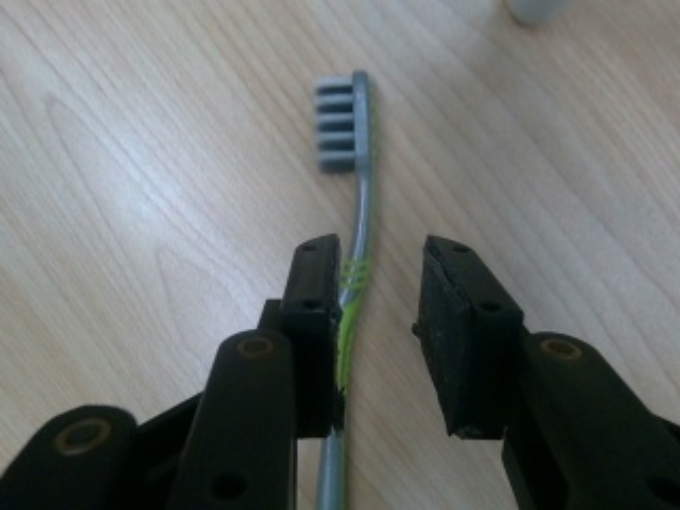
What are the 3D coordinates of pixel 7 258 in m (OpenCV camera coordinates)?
(-0.110, 0.001, 0.150)

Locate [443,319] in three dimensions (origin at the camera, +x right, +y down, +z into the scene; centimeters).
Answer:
(2.0, 1.2, 8.9)

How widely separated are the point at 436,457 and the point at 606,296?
77mm

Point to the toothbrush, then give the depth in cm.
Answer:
[362, 207], 14.3 cm

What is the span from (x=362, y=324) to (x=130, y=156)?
9.3 centimetres

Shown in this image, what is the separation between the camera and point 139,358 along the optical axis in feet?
0.501

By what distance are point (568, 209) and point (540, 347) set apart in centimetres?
9.1

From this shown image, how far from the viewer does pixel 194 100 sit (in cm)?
14.6

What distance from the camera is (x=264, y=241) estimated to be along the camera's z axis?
0.149 metres

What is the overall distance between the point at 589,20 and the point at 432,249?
99 millimetres

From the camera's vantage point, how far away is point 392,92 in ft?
0.475

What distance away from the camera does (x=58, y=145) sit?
0.147 meters

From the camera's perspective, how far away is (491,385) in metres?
0.077

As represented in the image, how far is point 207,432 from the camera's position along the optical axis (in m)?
0.055

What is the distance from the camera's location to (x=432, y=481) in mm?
155
